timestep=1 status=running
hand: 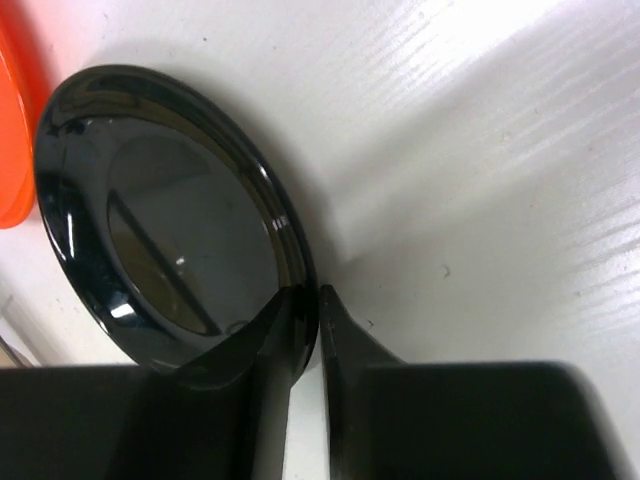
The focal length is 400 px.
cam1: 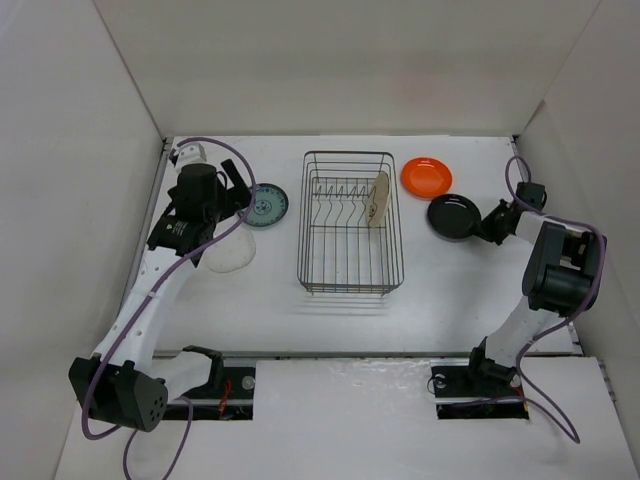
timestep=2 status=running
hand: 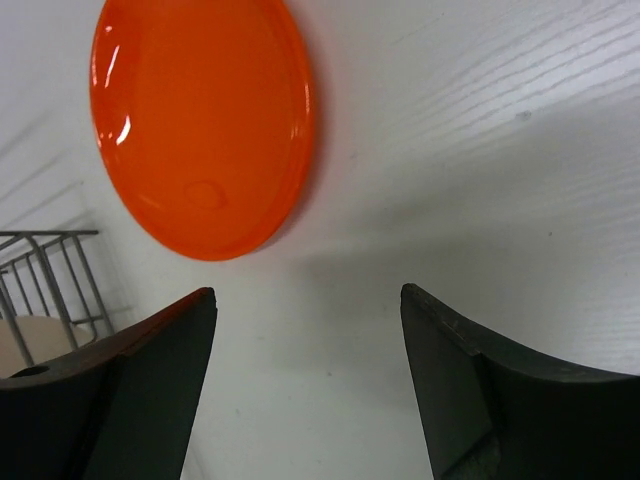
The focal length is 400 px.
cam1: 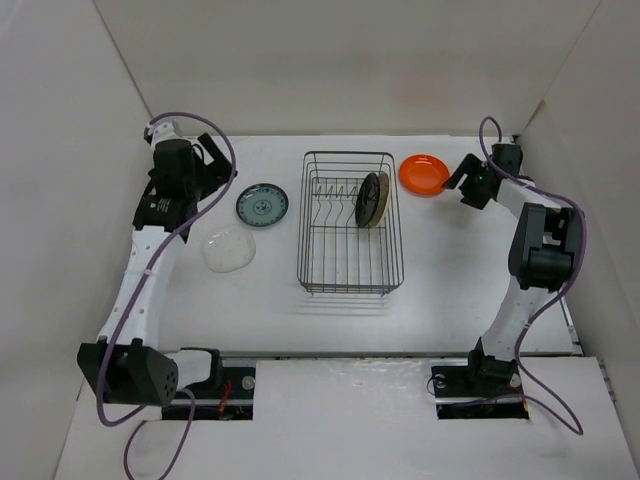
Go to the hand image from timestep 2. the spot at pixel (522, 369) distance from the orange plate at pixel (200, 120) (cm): 19.6
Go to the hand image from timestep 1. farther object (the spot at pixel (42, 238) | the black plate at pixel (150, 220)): spot at pixel (42, 238)
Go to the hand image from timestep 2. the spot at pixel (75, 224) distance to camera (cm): 30.4
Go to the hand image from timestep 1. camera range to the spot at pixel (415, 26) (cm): 10.2
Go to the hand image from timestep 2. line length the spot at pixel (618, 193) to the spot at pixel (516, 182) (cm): 3.2
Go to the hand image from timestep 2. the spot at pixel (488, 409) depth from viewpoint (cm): 7.0
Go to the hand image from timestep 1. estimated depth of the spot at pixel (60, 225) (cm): 19.6
